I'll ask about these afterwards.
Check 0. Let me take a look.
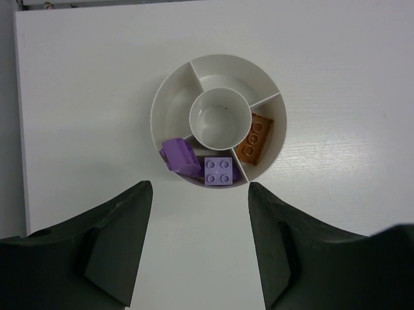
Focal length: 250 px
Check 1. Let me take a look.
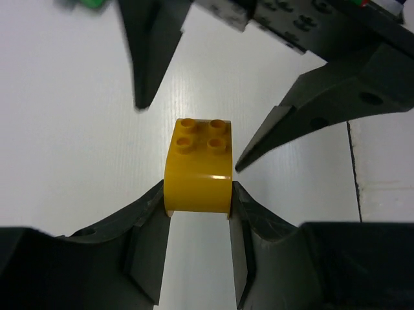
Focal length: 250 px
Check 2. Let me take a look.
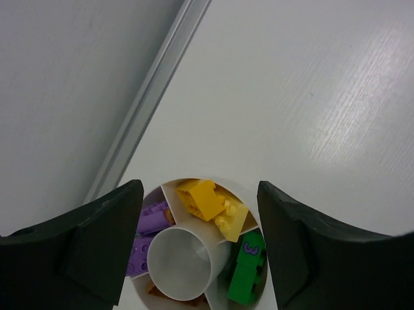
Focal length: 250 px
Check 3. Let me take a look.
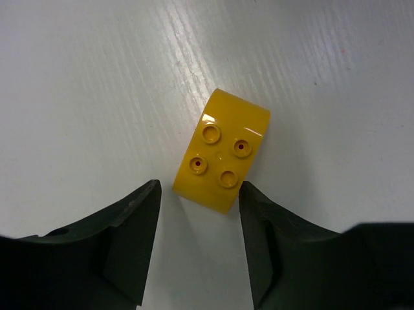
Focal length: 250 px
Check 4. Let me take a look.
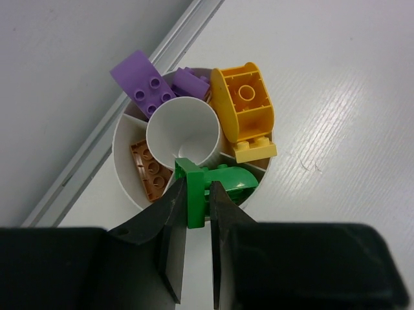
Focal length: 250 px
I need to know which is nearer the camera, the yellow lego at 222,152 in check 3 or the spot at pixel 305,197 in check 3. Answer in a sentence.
The yellow lego at 222,152 in check 3 is closer to the camera.
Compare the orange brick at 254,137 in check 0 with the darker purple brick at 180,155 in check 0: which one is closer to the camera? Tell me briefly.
The darker purple brick, I think.
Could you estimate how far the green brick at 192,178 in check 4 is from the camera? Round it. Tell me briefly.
5 inches.
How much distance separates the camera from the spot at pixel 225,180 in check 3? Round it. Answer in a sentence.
It's about 5 inches away.
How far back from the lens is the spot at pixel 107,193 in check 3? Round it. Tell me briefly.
Around 7 inches.
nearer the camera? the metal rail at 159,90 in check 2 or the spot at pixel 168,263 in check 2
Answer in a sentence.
The spot at pixel 168,263 in check 2 is closer.
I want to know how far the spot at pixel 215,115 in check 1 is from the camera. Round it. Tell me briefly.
Looks like 15 inches.
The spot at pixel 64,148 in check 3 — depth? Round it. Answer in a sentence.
The camera is 7 inches from the spot at pixel 64,148 in check 3.
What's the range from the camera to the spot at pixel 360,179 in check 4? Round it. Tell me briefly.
Approximately 11 inches.
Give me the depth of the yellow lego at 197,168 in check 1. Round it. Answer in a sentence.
That's 5 inches.
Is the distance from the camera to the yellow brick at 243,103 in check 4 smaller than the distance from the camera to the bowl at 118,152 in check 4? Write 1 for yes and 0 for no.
1
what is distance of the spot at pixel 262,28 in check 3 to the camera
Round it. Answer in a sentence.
Its depth is about 6 inches.
